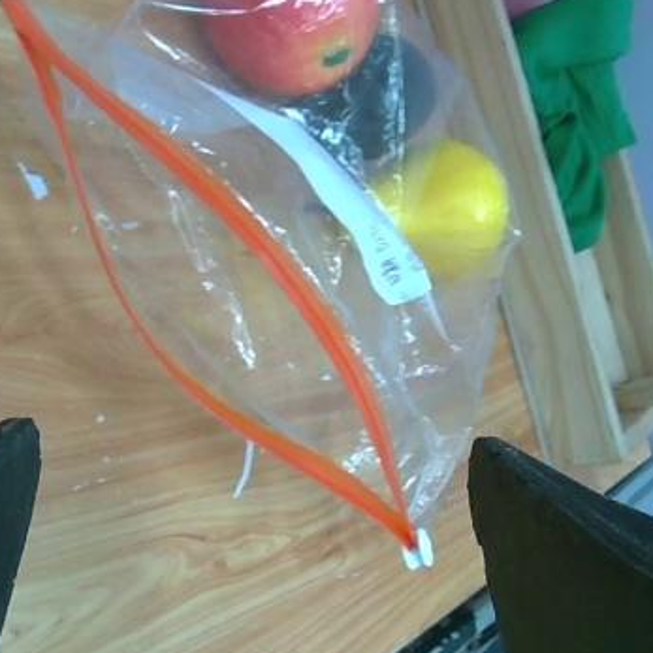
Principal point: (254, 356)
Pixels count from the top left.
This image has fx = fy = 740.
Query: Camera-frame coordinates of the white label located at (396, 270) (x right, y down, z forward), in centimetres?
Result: (5.0, -3.0, 25.8)
